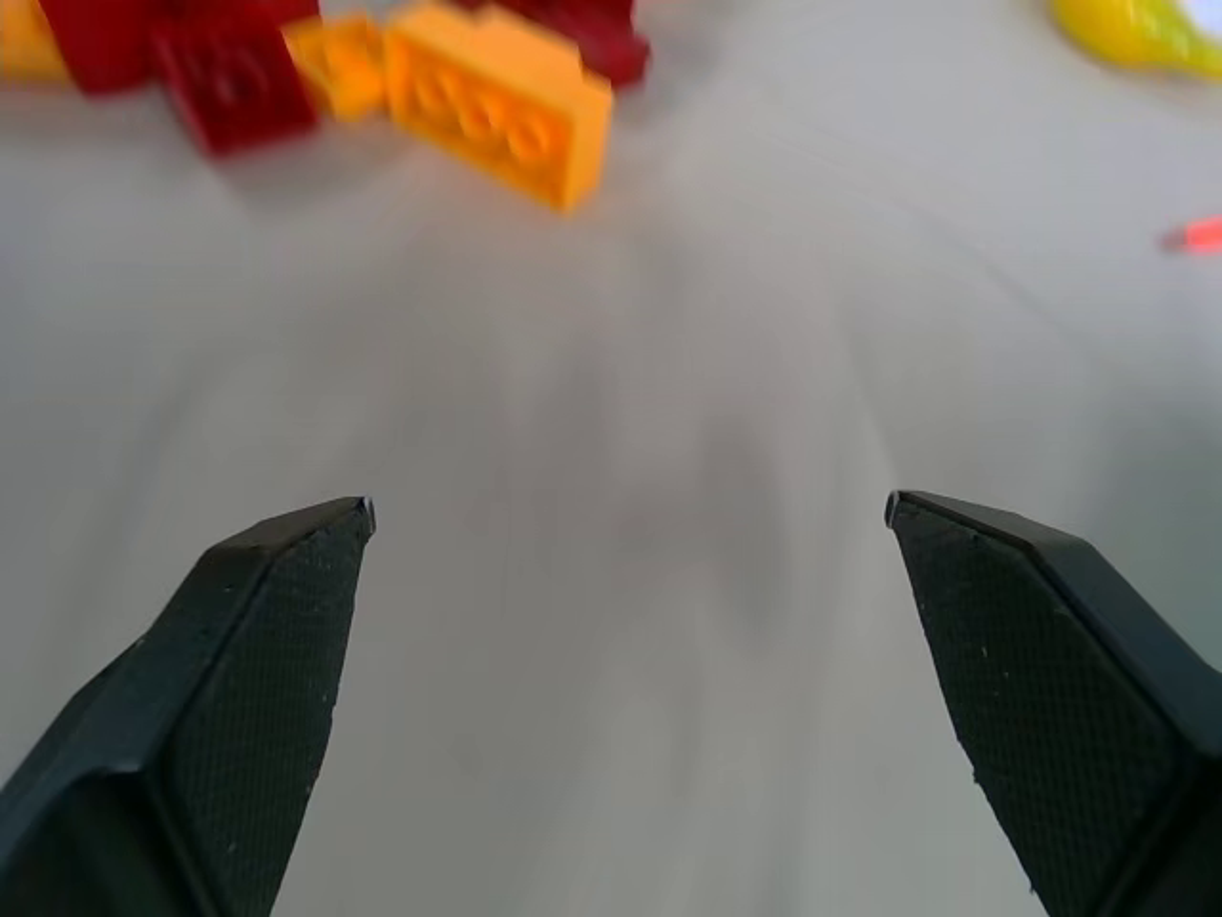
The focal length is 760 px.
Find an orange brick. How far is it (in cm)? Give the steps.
Pixel: (485, 85)
Edge pixels: (386, 32), (603, 146)
Size in pixels = sqrt((603 - 386)**2 + (146 - 32)**2) = 245 px
Real size ~ 6.4 cm
Depth = focal length * real size / size in pixels = 760 * 6.4 / 245 = 19.9 cm
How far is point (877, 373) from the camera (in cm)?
21.5
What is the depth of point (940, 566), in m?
0.09
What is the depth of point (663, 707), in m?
0.15
